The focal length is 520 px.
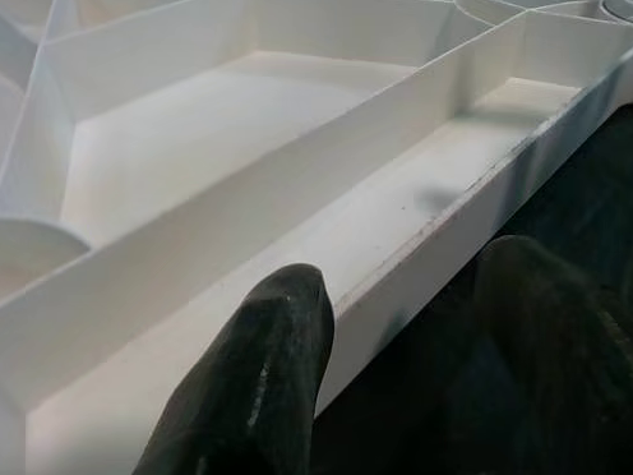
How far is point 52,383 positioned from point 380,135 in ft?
0.40

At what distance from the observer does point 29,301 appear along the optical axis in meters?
0.11

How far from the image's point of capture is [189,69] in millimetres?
236

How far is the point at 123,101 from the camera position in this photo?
21.7 cm

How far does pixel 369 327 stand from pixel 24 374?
74 millimetres

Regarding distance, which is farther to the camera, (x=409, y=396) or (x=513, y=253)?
(x=409, y=396)

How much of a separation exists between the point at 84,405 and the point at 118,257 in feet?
0.11

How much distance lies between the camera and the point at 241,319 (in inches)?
2.97

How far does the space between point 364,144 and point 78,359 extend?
0.344 ft

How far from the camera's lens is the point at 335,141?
163 mm

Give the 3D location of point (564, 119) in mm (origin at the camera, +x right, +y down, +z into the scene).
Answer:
(87, -41, 175)

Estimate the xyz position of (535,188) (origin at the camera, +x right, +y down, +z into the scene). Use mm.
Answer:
(78, -18, 180)

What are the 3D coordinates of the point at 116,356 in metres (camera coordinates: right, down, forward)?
(-0.047, 0.028, 0.128)

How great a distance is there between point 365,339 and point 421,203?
0.07 meters

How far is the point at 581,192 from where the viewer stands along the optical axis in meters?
0.19

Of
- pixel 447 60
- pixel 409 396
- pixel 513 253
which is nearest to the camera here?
pixel 513 253

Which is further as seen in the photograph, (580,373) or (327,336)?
(327,336)

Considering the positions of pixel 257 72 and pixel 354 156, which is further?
pixel 257 72

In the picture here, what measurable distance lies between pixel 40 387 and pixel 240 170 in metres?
0.07

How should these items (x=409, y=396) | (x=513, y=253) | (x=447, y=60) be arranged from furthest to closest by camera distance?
(x=447, y=60), (x=409, y=396), (x=513, y=253)

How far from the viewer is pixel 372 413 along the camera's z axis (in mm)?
126

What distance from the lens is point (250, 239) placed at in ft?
0.48

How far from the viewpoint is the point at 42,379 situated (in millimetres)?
118
